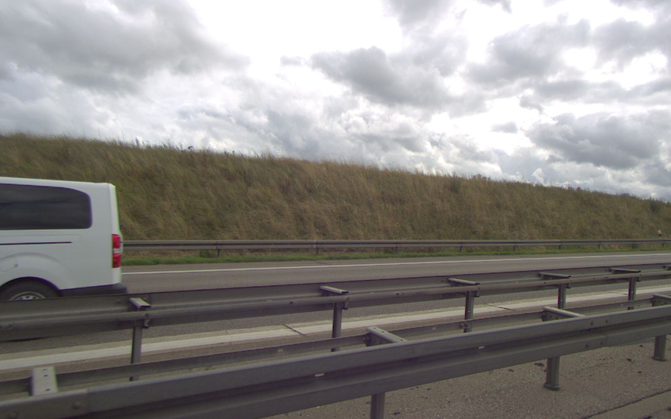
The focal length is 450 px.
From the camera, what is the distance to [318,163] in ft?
110

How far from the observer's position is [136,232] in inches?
231

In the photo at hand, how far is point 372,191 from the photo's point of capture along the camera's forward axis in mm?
31872

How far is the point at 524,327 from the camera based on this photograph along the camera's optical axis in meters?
6.27

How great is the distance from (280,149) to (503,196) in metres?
20.5

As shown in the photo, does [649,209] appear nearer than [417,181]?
No

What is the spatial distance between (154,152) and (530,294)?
24.0 meters

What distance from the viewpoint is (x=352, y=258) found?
16749 millimetres

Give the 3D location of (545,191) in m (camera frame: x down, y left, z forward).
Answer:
(-1.79, -21.49, 46.46)

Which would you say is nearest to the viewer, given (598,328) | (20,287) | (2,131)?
(598,328)

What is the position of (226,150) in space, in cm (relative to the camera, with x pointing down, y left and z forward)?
(-373, 715, 3019)

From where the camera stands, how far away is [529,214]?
38.7 m

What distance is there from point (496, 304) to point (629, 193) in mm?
61265

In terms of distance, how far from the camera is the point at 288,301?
4533 millimetres

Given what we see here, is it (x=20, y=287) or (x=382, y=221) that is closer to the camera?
(x=20, y=287)

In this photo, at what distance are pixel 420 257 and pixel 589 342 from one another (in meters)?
14.1

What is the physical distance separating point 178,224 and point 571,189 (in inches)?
2053

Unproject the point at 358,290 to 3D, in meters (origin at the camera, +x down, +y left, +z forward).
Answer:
(0.87, -0.25, 5.02)

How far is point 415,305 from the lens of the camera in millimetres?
7707

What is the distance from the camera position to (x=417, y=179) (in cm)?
3711

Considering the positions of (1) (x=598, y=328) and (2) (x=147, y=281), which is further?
(2) (x=147, y=281)

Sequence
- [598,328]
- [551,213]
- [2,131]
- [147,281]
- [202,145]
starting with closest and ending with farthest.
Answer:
[598,328]
[147,281]
[2,131]
[202,145]
[551,213]

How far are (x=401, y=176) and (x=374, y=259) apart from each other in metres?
20.6
